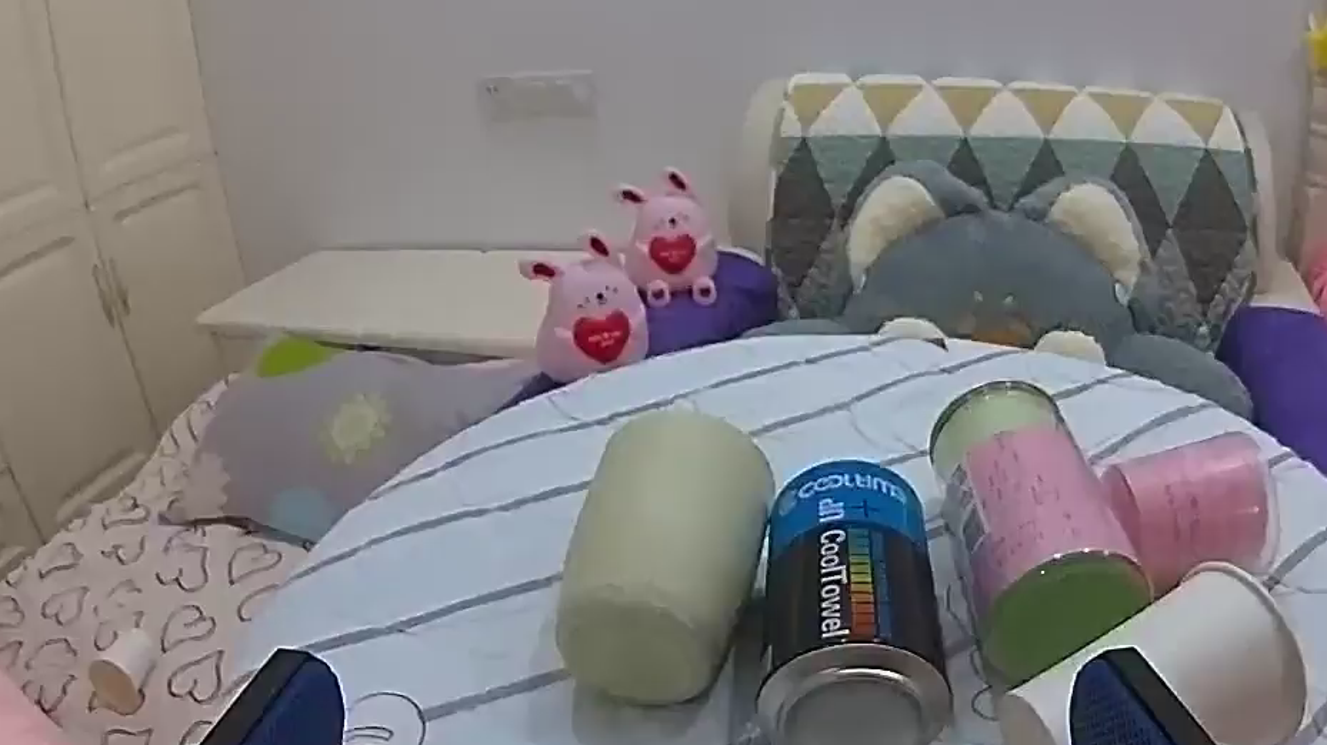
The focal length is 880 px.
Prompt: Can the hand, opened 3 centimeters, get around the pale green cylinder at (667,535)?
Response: no

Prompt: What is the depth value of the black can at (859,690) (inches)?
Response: Somewhere near 10.5 inches.

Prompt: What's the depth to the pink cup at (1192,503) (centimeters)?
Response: Roughly 32.7 centimeters from the viewpoint.

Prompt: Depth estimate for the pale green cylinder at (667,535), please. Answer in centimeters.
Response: About 32.3 centimeters from the camera.

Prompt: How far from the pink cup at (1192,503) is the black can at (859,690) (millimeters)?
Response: Looks like 174 millimeters.

